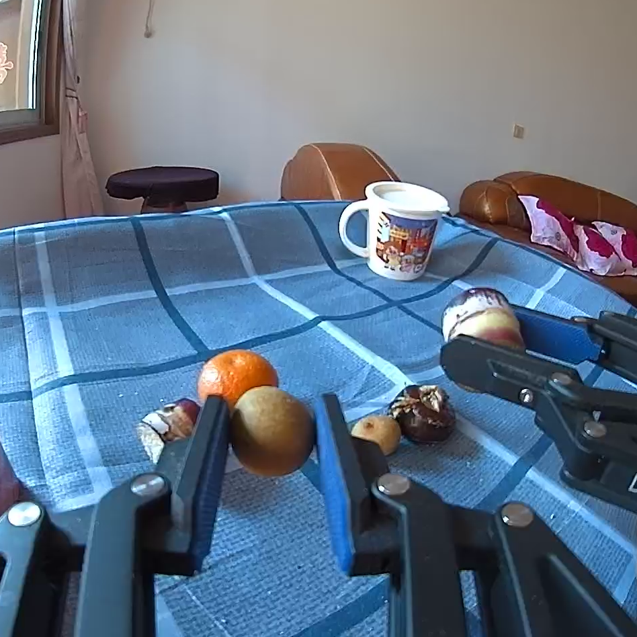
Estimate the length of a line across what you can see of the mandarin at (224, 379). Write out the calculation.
True size ≈ 4.7 cm
Endpoints: (196, 392), (268, 361)
Size in the image = sqrt((268 - 196)^2 + (392 - 361)^2) = 78 px
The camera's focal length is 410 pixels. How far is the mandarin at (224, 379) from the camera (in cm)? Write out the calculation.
Depth = focal length * true size / size in the image = 410 * 4.7 / 78 = 24.7 cm
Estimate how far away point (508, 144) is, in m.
2.38
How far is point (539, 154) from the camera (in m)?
2.40
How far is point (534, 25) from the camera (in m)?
1.97
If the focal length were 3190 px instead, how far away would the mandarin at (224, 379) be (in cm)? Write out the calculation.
Depth = focal length * true size / size in the image = 3190 * 4.7 / 78 = 192.2 cm
